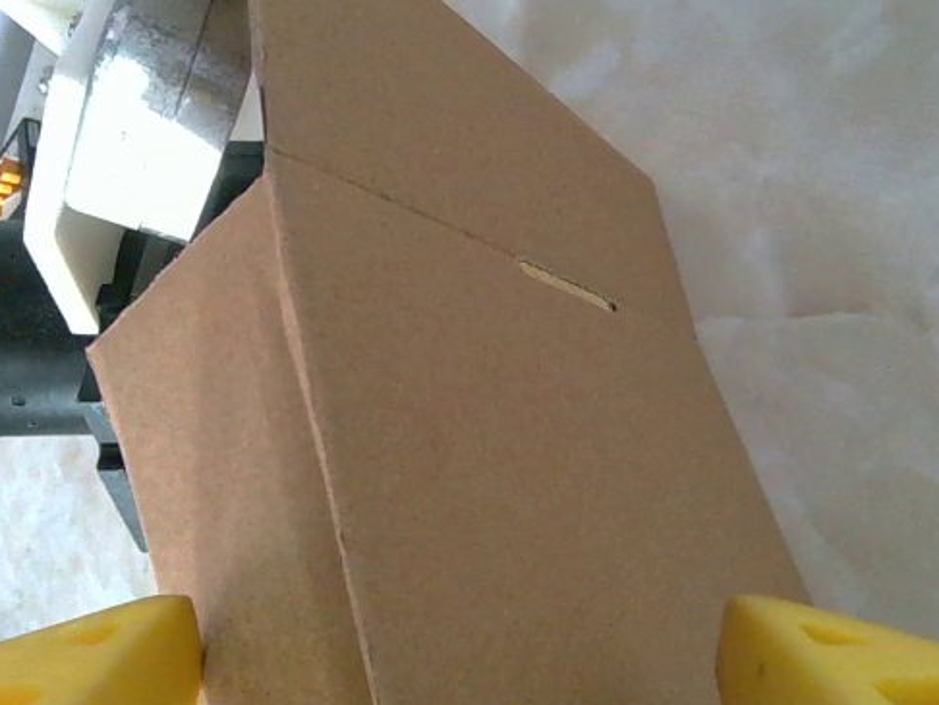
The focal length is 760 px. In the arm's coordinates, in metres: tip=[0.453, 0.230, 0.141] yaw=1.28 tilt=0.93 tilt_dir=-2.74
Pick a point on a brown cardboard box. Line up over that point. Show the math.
Brown cardboard box: at (447, 489)
Where the gripper would land: (463, 635)
Error right in the picture ≈ 0.002 m
Error up in the picture ≈ 0.017 m
Picture right, in the arm's axes = (cos(yaw), sin(yaw)) = (cos(1.28), sin(1.28)) = (0.287, 0.958)
Picture up, in the arm's axes = (-sin(yaw), cos(yaw)) = (-0.958, 0.287)
Move = error right · picture right + error up · picture up = 0.002 · (0.287, 0.958) + 0.017 · (-0.958, 0.287) = (-0.016, 0.007) m
Target = tip + move = (0.453, 0.230) + (-0.016, 0.007) = (0.437, 0.237) m
Length of the move = √((-0.016)² + 0.007²) = 0.017 m
Lined up before the move (within 0.02 m)? 0.017 < 0.02, so yes
